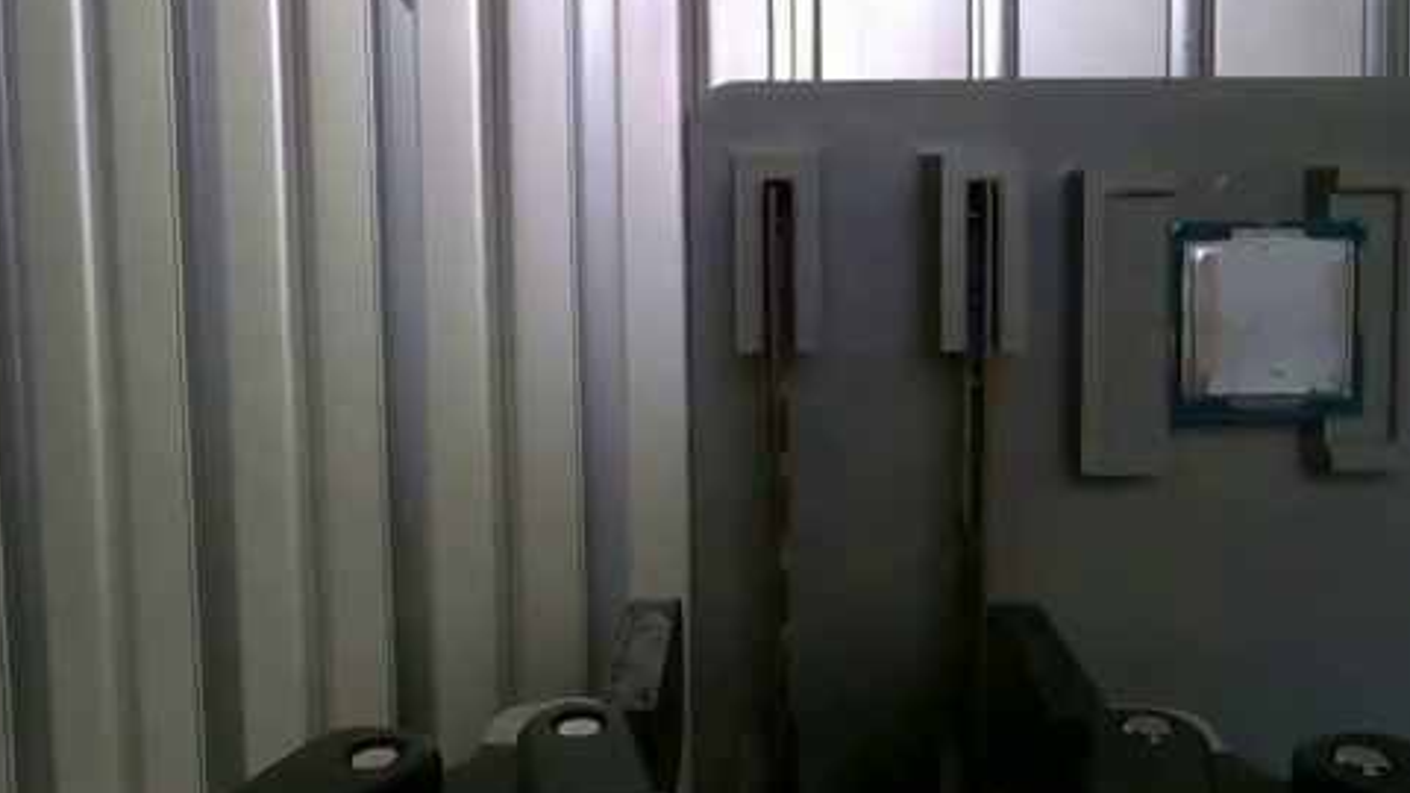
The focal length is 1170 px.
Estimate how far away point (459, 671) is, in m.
0.237
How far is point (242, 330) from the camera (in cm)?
23.2
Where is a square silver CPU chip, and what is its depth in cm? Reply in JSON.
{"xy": [1264, 292], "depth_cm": 21.3}
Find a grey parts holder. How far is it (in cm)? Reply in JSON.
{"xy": [1302, 571], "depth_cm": 22.8}
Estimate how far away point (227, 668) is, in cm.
23.7
